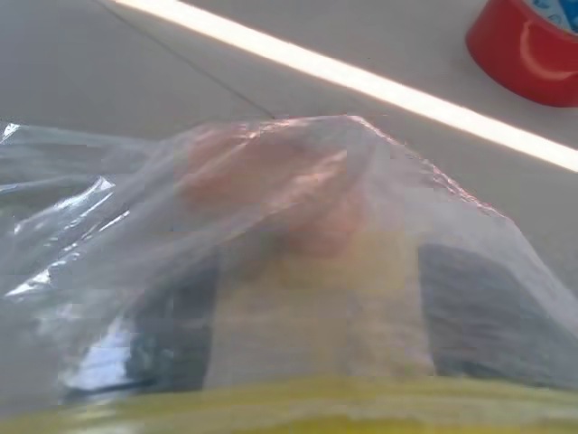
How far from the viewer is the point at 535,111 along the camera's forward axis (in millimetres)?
271

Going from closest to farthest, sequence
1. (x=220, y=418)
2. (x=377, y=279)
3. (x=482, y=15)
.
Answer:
(x=220, y=418) → (x=377, y=279) → (x=482, y=15)

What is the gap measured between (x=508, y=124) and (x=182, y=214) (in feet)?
0.773

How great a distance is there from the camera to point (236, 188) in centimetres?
19.2

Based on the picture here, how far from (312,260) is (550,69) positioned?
0.245m

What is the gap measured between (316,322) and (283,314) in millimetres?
17

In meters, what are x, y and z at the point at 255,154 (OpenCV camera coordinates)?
(-0.017, -0.036, 0.205)

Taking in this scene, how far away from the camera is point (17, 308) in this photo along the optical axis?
0.150 m

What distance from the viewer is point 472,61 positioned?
0.289 meters

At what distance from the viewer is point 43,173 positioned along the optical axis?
17.5 centimetres

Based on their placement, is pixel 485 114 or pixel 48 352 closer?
pixel 48 352

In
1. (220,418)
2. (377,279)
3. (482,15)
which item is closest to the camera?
(220,418)

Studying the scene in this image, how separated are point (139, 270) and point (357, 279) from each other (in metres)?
0.108

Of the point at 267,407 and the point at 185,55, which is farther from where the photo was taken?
the point at 185,55

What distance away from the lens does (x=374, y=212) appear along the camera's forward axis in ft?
0.688

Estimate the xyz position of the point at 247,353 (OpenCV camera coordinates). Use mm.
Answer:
(-16, 60, 155)

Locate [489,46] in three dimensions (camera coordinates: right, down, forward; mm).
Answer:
(165, -136, 282)

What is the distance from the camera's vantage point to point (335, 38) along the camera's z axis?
0.873 feet

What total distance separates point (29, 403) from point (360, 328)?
14.1 centimetres

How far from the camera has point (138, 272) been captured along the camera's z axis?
164 mm

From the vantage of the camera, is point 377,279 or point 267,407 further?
point 377,279

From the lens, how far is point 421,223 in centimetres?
21.5

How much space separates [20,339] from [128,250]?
54 mm
